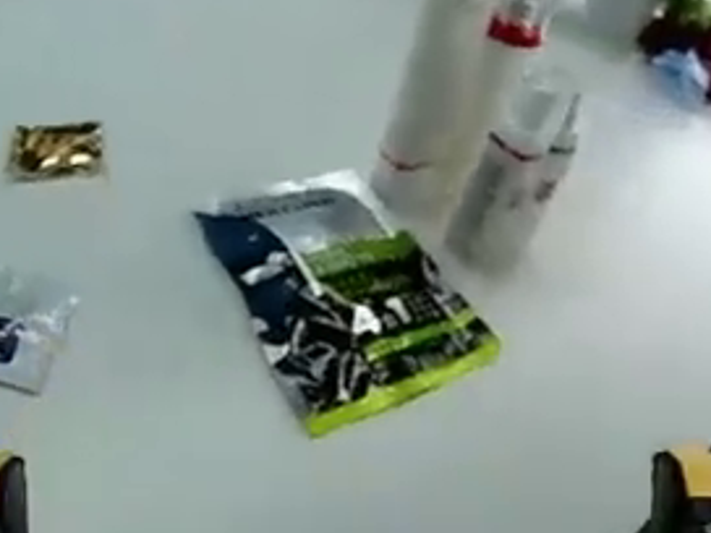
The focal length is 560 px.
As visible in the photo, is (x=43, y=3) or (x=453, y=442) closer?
(x=453, y=442)

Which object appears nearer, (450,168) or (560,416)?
(560,416)

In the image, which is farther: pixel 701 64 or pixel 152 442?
pixel 701 64

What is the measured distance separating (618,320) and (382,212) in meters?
0.170

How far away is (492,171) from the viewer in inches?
11.41

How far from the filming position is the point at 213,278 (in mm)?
275

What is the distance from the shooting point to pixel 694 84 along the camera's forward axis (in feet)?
2.399

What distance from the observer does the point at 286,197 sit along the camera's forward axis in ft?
1.091

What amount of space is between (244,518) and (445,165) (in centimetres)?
24.2

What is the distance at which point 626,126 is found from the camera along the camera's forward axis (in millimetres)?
590

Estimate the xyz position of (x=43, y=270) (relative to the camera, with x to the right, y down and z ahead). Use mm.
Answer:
(-157, 4, 248)

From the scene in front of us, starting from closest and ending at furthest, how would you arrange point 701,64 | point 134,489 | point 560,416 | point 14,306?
point 134,489
point 14,306
point 560,416
point 701,64

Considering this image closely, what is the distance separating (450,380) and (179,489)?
0.139 m

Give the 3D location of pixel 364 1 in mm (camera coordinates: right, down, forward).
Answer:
(16, -350, 675)

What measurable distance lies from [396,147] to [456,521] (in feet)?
0.699

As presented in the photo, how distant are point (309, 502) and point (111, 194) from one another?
0.206 meters

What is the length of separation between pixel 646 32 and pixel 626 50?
0.363 feet

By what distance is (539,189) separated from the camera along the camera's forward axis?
309mm

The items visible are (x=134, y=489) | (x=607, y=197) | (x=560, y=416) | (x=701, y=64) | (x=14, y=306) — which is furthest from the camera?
(x=701, y=64)

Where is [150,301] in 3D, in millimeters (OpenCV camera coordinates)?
(-99, 18, 255)

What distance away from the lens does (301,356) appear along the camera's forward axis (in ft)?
0.832

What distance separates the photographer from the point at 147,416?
213 mm

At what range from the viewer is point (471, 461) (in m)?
0.237
